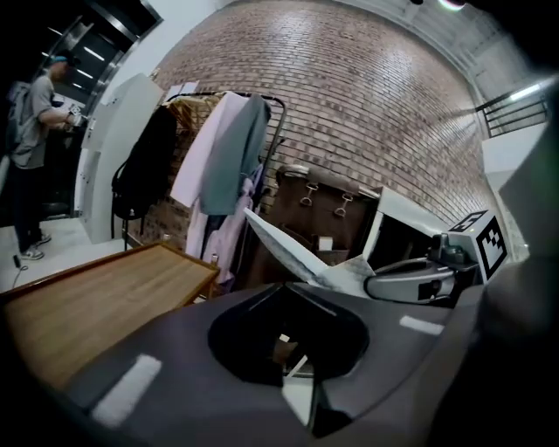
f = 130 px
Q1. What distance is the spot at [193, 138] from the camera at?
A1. It's roughly 88.6 centimeters from the lens.

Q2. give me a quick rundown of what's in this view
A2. It's a wide fisheye view of a room with a tall brick wall and a rack of hanging clothes in front of it. A brown bag with straps sits near the middle, with a wooden tabletop at the lower left and a white cube with a black-and-white marker on the right. A person wearing a backpack stands at the far left.

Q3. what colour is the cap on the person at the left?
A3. The cap is blue.

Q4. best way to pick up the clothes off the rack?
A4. Lift by the hanger, not the fabric.

